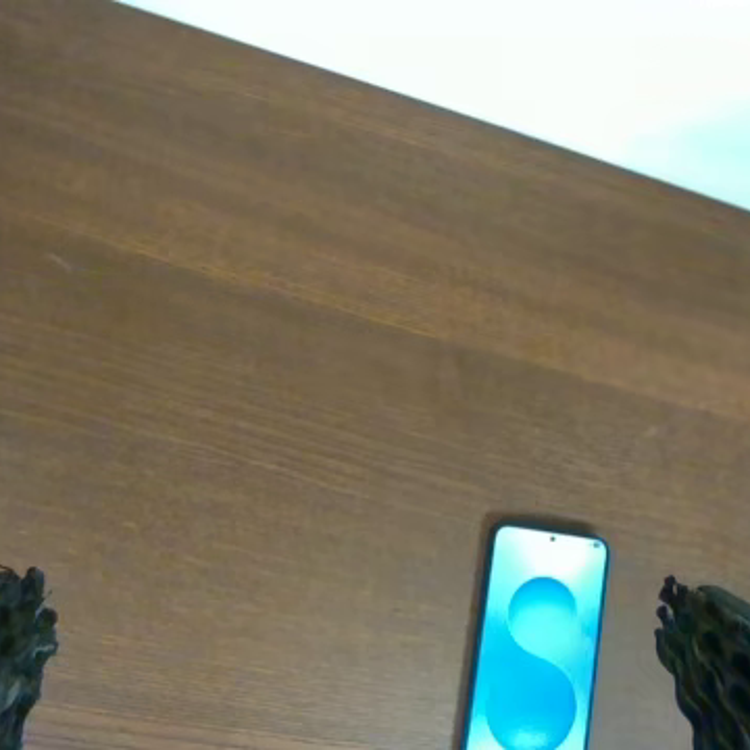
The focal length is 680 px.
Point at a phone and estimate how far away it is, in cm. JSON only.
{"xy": [546, 565], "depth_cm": 41.0}
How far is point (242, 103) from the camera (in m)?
0.419
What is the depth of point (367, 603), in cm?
39.6
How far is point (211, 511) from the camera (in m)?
0.386
